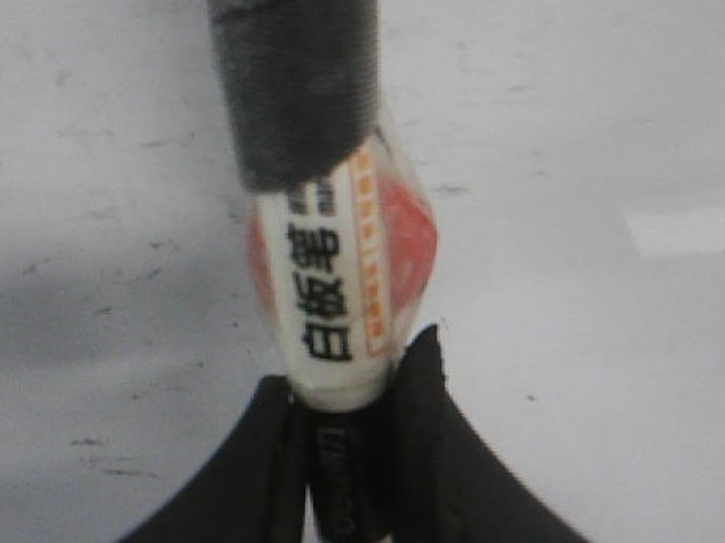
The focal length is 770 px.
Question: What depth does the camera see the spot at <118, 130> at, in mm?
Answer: 142 mm

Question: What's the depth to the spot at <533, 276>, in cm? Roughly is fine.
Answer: 16 cm

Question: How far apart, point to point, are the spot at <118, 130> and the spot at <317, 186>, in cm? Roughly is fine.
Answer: 7 cm

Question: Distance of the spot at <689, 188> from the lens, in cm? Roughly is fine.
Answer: 15 cm

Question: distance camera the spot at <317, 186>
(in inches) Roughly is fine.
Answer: 3 in

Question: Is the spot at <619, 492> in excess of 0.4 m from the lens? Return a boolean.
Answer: false

